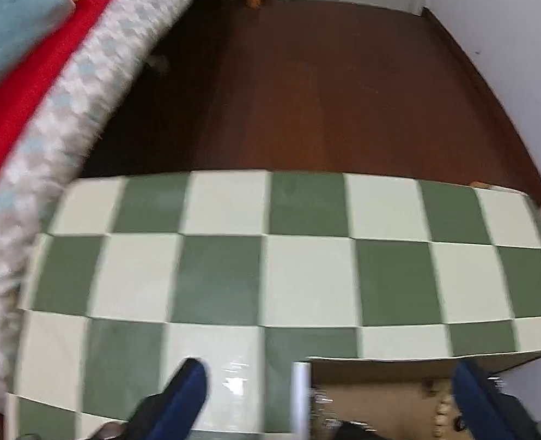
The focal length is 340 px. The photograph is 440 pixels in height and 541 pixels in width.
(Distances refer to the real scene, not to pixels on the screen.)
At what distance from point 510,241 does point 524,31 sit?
1188 mm

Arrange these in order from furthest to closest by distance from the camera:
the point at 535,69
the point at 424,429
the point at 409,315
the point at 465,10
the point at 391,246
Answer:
the point at 465,10 > the point at 535,69 > the point at 391,246 > the point at 409,315 > the point at 424,429

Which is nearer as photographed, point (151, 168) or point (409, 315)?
point (409, 315)

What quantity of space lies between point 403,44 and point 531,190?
100.4 centimetres

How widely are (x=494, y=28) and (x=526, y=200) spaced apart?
1.287 m

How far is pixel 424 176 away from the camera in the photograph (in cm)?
93.8

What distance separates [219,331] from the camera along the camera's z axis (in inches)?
9.62

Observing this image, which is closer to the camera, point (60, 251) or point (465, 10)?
point (60, 251)

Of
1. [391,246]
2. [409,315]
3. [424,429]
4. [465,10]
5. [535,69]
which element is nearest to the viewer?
[424,429]

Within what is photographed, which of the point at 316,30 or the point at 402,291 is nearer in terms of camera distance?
the point at 402,291

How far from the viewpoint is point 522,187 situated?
0.945 metres

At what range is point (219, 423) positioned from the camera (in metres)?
0.205

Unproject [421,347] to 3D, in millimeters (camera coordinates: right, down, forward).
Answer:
(119, 100, 233)

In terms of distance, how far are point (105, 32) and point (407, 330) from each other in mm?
708

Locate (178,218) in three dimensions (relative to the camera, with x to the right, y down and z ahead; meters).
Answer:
(-0.085, -0.003, 0.302)

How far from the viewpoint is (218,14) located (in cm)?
161.4

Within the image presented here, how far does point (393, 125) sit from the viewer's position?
106.7cm

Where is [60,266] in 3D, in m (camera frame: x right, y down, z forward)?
(-0.207, 0.036, 0.277)

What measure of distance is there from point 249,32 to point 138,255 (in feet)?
4.951

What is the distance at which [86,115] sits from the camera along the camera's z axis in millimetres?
434

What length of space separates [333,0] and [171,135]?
151.2 cm

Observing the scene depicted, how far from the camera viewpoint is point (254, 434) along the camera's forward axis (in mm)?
200

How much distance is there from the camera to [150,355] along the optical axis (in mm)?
233
